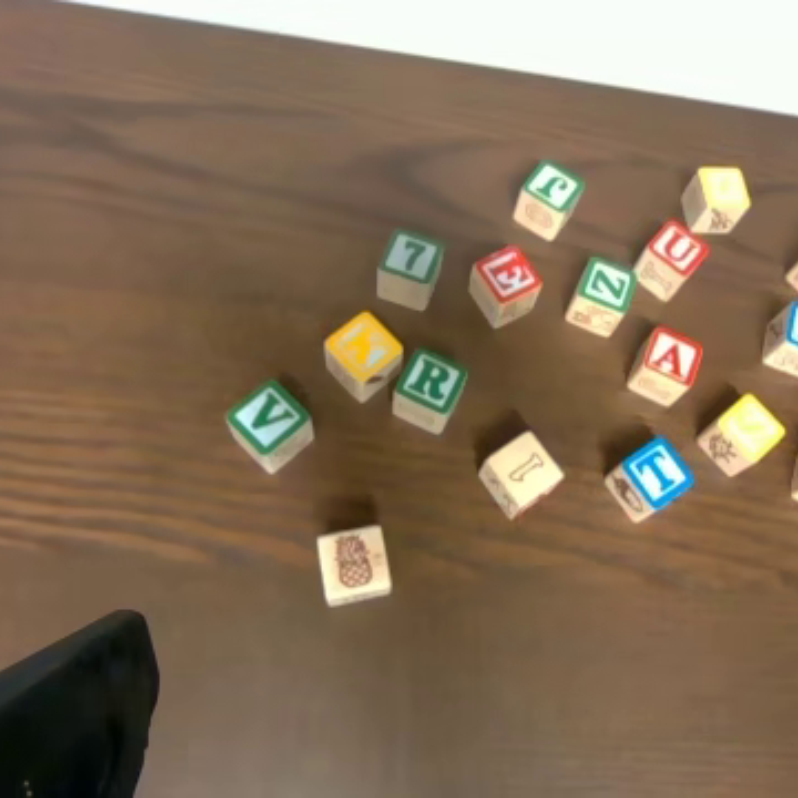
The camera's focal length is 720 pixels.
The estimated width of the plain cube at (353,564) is 3.1 cm.
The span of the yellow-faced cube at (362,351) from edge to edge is 3.7 cm.
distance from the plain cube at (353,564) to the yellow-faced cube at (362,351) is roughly 10.9 cm
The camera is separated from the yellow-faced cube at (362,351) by 37.3 cm.
